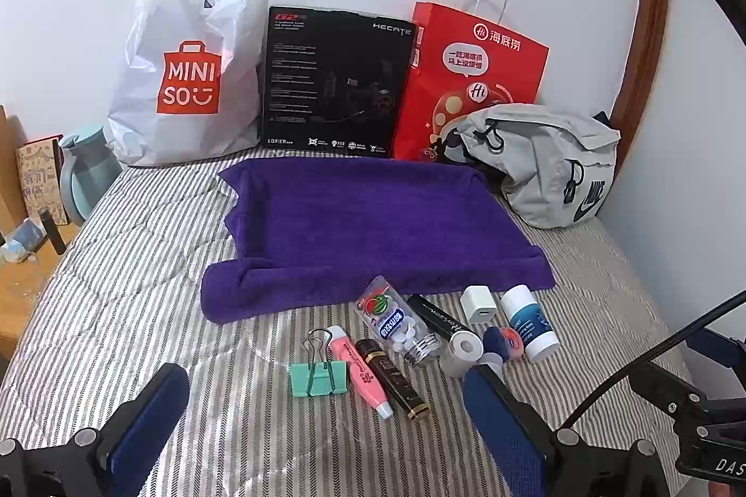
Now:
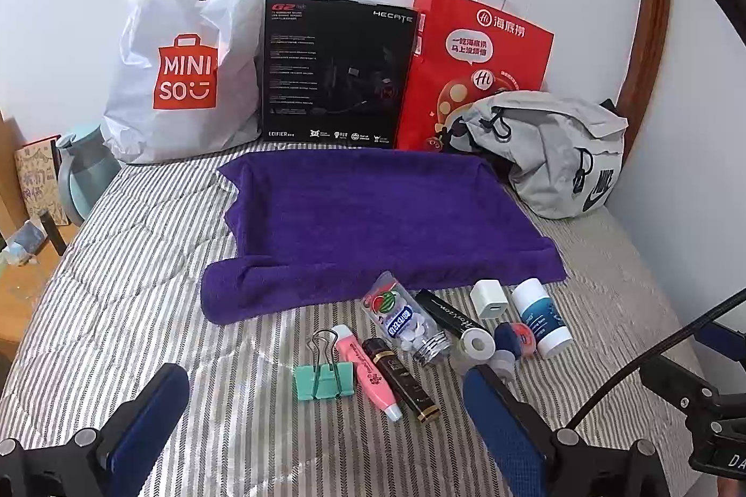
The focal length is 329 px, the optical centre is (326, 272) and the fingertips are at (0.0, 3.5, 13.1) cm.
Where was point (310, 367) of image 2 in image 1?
[305, 365]
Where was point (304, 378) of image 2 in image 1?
[299, 376]
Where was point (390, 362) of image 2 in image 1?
[382, 362]
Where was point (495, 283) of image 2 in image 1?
[484, 289]
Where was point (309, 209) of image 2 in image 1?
[306, 215]
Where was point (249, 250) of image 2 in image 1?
[248, 252]
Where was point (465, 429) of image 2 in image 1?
[454, 428]
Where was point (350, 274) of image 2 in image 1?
[344, 277]
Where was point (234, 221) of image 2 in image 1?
[234, 224]
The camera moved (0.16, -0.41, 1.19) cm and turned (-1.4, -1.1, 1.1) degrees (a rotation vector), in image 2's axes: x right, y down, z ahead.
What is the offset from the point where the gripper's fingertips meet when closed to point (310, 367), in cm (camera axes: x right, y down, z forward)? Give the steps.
In image 1: (305, 365)
Lens distortion: small
With the camera's turn undone = (305, 365) rotated by (1.4, 1.1, -1.1) degrees = (313, 357)
Disparity in y = 357 − 367 = -10 px
Pixels from centre = 357 − 272 = 85 px
Depth = (focal length × move down − pixels from centre × move ahead) / disparity = (329 × (-0.41) − 85 × 1.19) / (-10) = (-134.89 − 101.15) / (-10) = -236.04 / (-10) = 23.6 cm
Right of the camera ≈ -1.2 cm
Down from the camera ≈ 7.1 cm
From the fingertips = (right, down, depth) − fingertips = (-1.2, 7.1, 23.6) − (0.0, 3.5, 13.1) = (-1.2, 3.6, 10.5) cm
Would the fingertips close on that exact spot? no
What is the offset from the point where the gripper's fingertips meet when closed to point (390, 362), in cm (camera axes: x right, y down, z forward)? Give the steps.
In image 1: (382, 362)
Lens distortion: small
With the camera's turn undone = (382, 362) rotated by (1.4, 1.1, -1.1) degrees = (390, 353)
Disparity in y = 353 − 362 = -9 px, too small to triangulate
Depth ≈ 23.7 cm
Right of the camera ≈ 4.8 cm
Down from the camera ≈ 6.7 cm
From the fingertips = (right, down, depth) − fingertips = (4.8, 6.7, 23.7) − (0.0, 3.5, 13.1) = (4.8, 3.2, 10.6) cm
Would the fingertips close on that exact spot? no
